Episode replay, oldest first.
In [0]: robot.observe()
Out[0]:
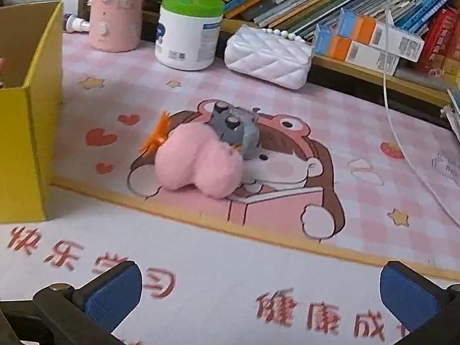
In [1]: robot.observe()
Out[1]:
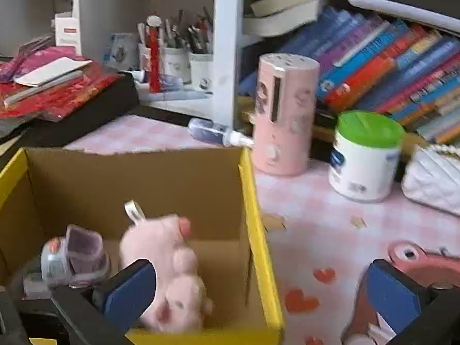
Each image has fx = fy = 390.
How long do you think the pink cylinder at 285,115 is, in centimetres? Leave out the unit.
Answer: 17.4
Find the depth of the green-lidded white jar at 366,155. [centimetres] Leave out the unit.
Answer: 47.5
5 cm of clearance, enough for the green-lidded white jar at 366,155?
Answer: No.
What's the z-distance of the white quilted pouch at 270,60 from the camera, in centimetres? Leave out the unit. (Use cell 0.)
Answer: 52.5
